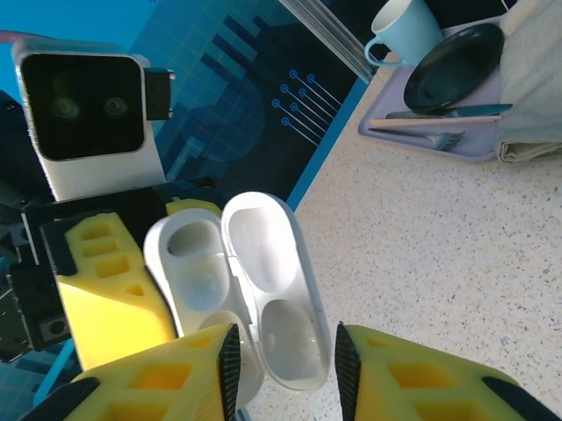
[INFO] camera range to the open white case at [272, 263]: 9.9 cm.
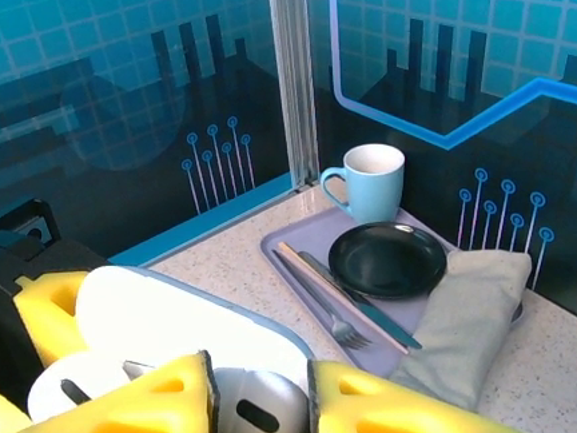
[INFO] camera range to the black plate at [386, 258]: 71.1 cm.
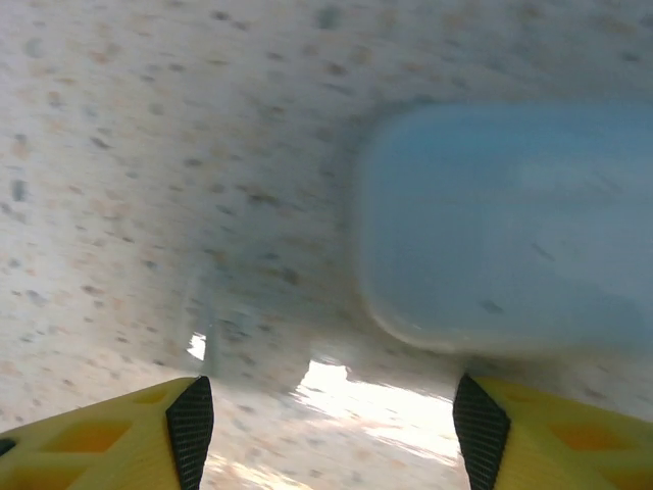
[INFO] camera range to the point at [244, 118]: 8.6 cm.
